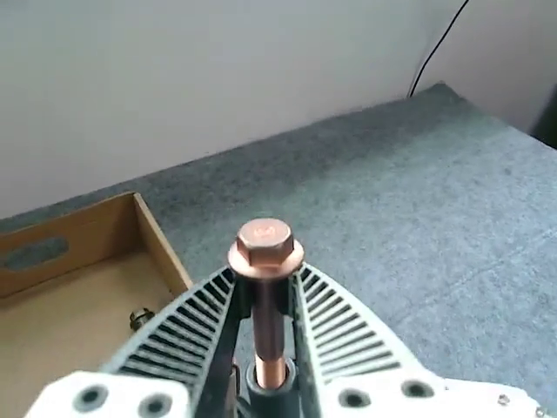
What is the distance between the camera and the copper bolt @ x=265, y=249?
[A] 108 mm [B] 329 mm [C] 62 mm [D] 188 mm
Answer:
[A]
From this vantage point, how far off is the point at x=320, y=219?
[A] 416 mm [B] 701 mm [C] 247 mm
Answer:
[A]
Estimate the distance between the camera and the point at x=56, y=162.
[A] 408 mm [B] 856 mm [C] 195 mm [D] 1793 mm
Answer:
[A]
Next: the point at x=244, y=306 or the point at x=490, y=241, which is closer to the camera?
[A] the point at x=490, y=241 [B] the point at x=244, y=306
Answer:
[B]
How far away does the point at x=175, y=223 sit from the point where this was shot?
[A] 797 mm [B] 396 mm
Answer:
[B]
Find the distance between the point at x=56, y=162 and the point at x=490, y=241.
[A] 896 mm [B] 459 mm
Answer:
[B]
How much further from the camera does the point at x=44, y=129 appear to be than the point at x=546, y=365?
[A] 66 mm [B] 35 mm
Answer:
[A]
